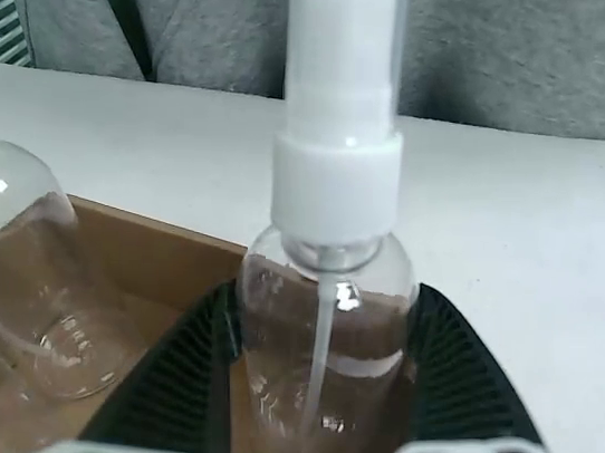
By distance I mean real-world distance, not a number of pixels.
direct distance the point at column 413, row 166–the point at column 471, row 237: 2.5 in.
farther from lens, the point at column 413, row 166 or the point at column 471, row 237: The point at column 413, row 166.
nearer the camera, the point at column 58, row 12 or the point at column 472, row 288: The point at column 472, row 288.
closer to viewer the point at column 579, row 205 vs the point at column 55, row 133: The point at column 579, row 205.
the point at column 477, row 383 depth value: 3.7 in.
